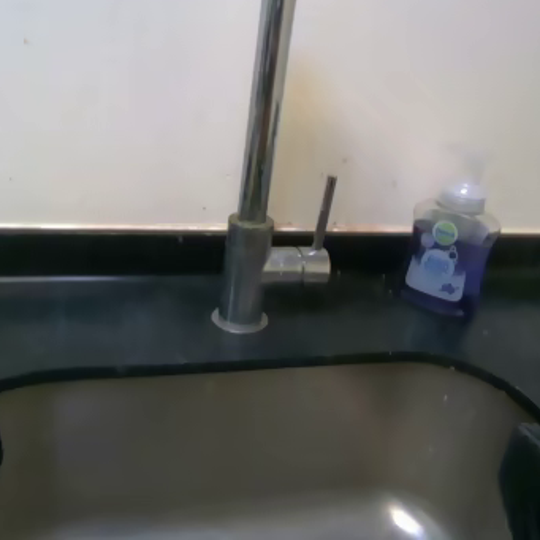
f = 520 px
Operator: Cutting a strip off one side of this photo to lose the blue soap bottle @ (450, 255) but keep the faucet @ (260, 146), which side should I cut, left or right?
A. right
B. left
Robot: A
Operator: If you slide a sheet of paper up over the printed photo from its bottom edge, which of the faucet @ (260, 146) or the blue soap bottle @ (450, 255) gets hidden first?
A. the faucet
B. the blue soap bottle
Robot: B
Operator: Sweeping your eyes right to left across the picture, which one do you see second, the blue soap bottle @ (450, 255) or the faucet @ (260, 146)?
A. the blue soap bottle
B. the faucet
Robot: B
